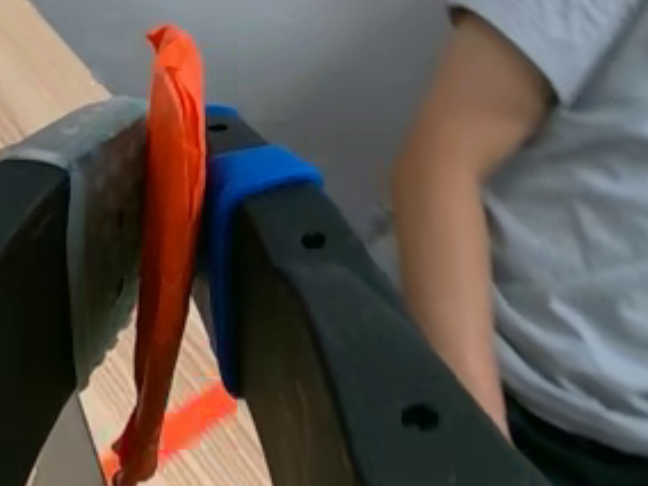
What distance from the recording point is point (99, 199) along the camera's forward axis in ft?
0.35

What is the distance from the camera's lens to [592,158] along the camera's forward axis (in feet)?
2.54

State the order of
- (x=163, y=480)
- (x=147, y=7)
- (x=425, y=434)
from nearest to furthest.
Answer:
(x=425, y=434) < (x=163, y=480) < (x=147, y=7)

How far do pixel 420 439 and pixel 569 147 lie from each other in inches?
29.26

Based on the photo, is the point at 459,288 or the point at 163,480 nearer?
the point at 163,480

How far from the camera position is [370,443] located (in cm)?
6.7

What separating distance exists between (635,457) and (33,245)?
2.735 ft

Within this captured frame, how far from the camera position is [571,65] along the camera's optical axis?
708 millimetres

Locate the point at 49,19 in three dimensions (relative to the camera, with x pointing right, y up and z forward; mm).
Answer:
(-294, 238, 916)

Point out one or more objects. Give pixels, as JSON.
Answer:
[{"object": "strip", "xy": [167, 233]}]

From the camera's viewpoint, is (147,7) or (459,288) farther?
(147,7)

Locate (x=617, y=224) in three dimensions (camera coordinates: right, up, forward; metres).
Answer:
(0.248, 0.018, 0.787)

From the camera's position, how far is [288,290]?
84 millimetres

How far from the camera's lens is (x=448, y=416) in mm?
70

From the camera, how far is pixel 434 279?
2.547ft

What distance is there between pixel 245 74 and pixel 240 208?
922 millimetres

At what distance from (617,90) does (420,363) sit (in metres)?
0.71

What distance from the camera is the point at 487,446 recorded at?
67 millimetres
